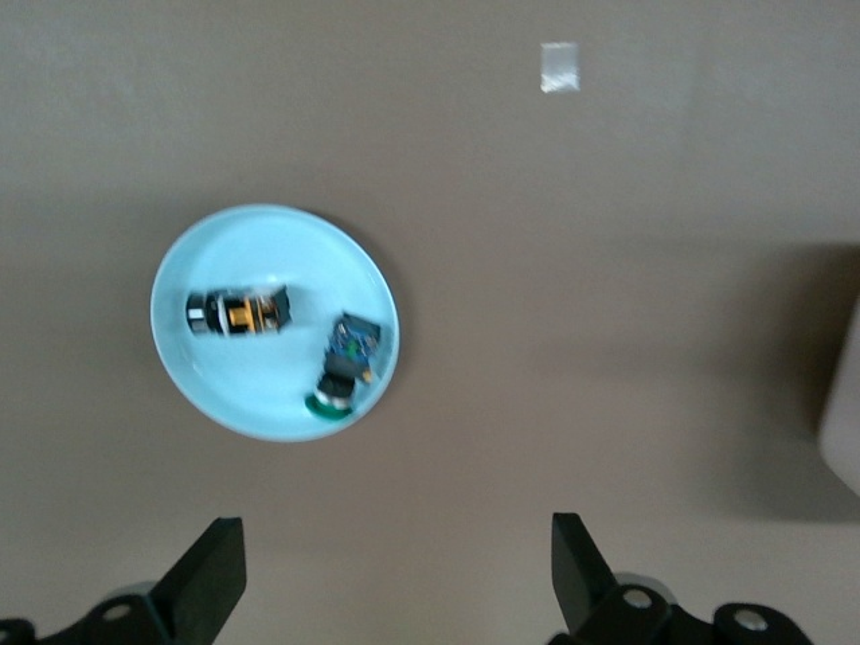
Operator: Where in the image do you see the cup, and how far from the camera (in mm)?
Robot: I can't spot any cup.
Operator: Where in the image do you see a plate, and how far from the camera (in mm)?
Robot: [255, 398], 425 millimeters
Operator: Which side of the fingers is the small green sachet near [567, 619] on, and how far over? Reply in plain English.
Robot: No small green sachet in view, so I can't say.
